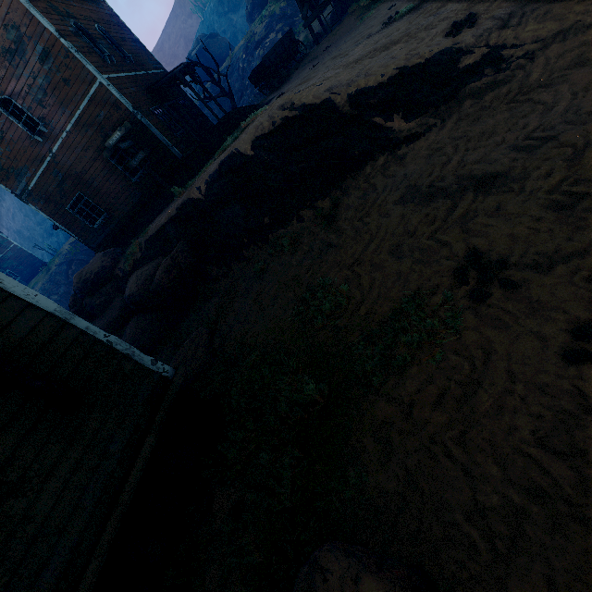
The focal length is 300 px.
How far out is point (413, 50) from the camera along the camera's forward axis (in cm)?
706

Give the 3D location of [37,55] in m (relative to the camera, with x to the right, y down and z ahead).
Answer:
(-10.24, -9.51, 11.73)

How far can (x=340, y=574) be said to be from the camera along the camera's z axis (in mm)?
2143

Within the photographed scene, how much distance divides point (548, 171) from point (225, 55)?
5066 centimetres

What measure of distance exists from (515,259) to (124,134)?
14.3 metres

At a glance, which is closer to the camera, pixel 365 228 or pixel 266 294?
pixel 365 228

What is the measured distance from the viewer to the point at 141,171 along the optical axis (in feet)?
47.4

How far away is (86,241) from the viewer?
16.9 m

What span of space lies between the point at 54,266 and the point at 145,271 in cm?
3227

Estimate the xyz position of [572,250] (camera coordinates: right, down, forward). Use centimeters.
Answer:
(268, -44, 288)

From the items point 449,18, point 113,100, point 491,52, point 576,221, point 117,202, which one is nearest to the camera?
point 576,221

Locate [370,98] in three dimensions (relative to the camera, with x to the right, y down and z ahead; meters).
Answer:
(1.79, -4.76, 7.13)

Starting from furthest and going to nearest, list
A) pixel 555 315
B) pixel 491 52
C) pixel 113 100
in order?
pixel 113 100, pixel 491 52, pixel 555 315

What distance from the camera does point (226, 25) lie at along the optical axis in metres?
54.8

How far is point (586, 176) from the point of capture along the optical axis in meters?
3.27

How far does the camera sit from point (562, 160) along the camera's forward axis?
3629mm

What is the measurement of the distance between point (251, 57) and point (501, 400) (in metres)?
36.8

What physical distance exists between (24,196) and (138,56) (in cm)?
959

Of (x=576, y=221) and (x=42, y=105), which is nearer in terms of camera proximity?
(x=576, y=221)

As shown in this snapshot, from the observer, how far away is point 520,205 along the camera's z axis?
3.63 meters

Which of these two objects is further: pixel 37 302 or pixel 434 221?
pixel 434 221

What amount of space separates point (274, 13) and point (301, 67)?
58.8ft

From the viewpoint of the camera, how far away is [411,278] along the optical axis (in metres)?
4.07
